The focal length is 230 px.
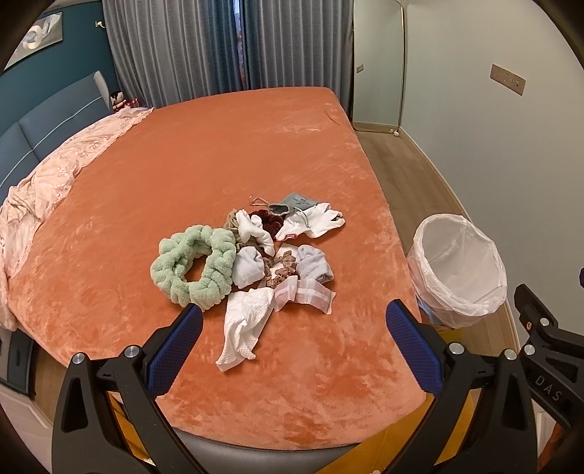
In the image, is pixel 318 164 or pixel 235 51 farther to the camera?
pixel 235 51

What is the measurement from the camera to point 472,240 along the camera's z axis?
0.422m

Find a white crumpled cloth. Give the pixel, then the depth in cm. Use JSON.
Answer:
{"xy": [244, 326], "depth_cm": 29.0}

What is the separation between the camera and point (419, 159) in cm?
154.9

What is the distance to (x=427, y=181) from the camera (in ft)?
4.527

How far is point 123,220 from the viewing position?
0.519 meters

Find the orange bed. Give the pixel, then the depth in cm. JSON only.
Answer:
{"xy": [218, 163], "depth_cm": 66.3}

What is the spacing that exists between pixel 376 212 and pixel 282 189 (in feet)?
0.770

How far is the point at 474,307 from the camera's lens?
0.277 metres

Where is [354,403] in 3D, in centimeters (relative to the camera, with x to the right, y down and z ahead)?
(8.8, 23.5, 24.5)

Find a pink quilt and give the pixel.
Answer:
[55, 174]

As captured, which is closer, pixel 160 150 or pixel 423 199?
pixel 160 150

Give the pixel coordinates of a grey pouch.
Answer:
[297, 202]

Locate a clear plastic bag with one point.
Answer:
(304, 293)

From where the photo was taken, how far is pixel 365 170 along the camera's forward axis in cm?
60.5

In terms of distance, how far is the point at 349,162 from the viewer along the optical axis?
62.6 centimetres

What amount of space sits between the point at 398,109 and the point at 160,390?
242.0cm

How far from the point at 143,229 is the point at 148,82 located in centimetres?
210.6

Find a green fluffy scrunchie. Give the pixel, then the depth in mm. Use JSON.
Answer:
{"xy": [193, 268], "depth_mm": 407}

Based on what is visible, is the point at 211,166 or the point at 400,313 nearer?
the point at 400,313

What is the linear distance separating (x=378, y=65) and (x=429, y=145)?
0.890 m

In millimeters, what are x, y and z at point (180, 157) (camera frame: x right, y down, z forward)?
(-420, -297, 724)

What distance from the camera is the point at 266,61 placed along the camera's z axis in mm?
1499
